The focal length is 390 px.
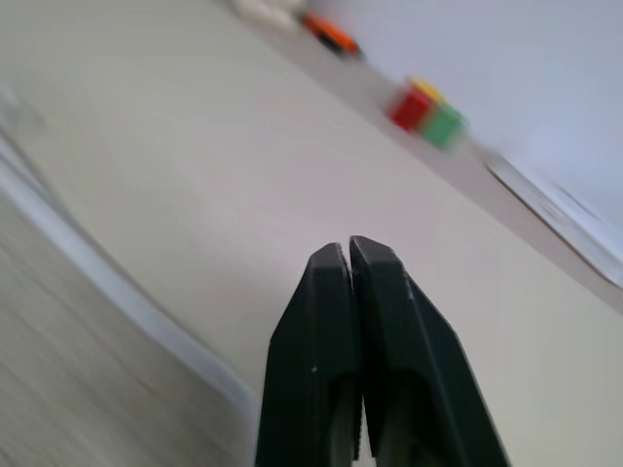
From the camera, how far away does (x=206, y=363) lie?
138 millimetres

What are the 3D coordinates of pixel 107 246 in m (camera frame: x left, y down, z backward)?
(0.083, 0.006, -0.159)

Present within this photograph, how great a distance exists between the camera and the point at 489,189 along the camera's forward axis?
1.445 ft

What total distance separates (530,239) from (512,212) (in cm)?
4.6

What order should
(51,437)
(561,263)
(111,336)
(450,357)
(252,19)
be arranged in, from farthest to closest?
(252,19) → (561,263) → (111,336) → (51,437) → (450,357)

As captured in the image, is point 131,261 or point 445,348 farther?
point 131,261

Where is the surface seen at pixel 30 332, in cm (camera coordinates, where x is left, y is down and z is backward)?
(8.9, 3.2, -12.2)

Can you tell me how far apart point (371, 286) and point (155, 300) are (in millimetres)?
108

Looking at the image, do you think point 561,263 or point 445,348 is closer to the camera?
point 445,348

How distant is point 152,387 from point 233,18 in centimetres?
46.6

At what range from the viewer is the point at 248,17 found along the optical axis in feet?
1.645

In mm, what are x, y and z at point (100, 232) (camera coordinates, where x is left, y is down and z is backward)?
(88, 0, -163)

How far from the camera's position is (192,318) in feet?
0.493

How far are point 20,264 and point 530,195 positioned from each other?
485mm

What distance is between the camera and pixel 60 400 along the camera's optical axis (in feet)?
0.371

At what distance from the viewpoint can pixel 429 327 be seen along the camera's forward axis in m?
0.066

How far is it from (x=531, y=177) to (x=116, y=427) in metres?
0.485

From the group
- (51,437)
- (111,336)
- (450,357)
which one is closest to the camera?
(450,357)

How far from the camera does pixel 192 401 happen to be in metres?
0.126

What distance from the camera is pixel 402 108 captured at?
449 millimetres

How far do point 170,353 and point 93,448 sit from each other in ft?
0.117

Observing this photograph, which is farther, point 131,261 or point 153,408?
point 131,261

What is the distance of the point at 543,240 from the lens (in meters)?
0.403
